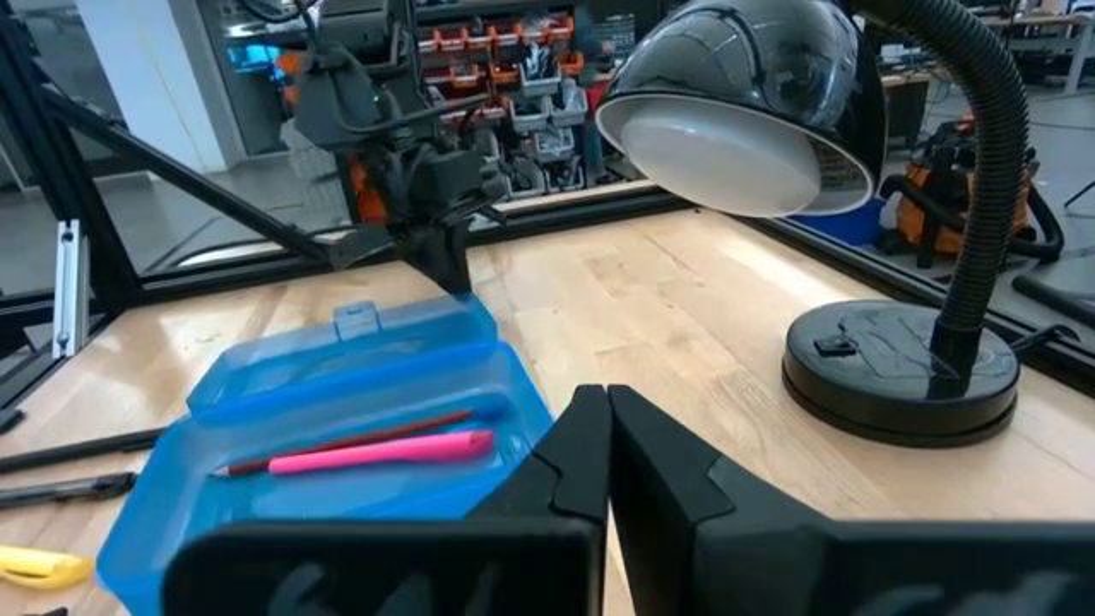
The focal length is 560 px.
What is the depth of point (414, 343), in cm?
46.0
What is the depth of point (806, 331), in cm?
36.9
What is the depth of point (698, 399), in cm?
36.6
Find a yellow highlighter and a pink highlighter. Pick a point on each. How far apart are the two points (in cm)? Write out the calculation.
Yellow highlighter: pixel (40, 570), depth ≈ 28.6 cm
Pink highlighter: pixel (457, 445), depth ≈ 33.6 cm
Offset across the image ≈ 21.5 cm
Depth offset = 33.6 − 28.6 = 5.0 cm
Distance = √(offset across the image² + depth offset²) = √(21.5² + 5.0²) = 22.1 cm
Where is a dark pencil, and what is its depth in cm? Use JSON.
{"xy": [248, 467], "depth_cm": 34.4}
